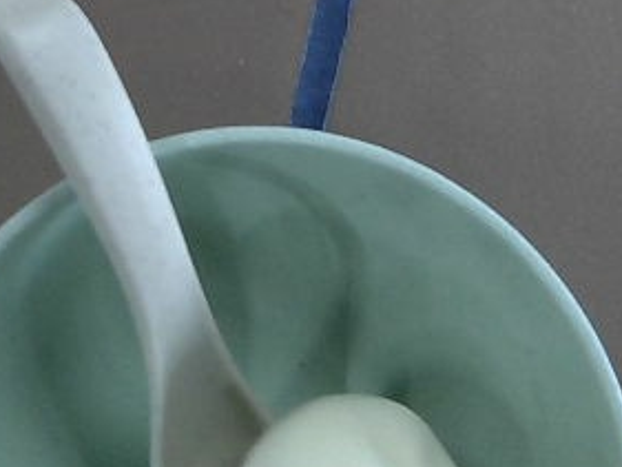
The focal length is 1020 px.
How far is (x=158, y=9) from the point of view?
25.2 cm

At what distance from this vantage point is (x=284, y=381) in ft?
0.757

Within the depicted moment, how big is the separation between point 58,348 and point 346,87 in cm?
9.5

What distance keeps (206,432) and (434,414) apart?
0.171 feet

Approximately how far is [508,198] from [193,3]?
9.2cm

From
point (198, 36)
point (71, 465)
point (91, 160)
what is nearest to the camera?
point (91, 160)

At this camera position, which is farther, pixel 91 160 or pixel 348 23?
pixel 348 23

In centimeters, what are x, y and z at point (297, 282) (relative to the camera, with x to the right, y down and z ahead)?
(-0.3, 1.1, 22.7)

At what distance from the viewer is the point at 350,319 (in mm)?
227

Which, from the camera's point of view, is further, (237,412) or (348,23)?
(348,23)

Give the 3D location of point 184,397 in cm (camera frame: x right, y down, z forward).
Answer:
(-2.4, 3.1, 19.9)

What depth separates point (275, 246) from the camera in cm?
22.4

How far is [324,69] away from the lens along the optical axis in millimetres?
255

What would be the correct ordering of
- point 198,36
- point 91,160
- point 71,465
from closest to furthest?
point 91,160 < point 71,465 < point 198,36

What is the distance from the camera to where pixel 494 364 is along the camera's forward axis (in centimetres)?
21.8

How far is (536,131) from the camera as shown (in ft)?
0.842

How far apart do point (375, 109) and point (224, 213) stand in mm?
56

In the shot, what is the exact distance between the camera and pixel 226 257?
226 millimetres

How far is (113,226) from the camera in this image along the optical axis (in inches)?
7.52

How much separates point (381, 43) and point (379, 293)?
2.71 inches

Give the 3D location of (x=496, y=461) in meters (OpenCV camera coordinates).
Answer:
(0.038, 0.047, 0.220)

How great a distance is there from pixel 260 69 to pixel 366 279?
64 mm
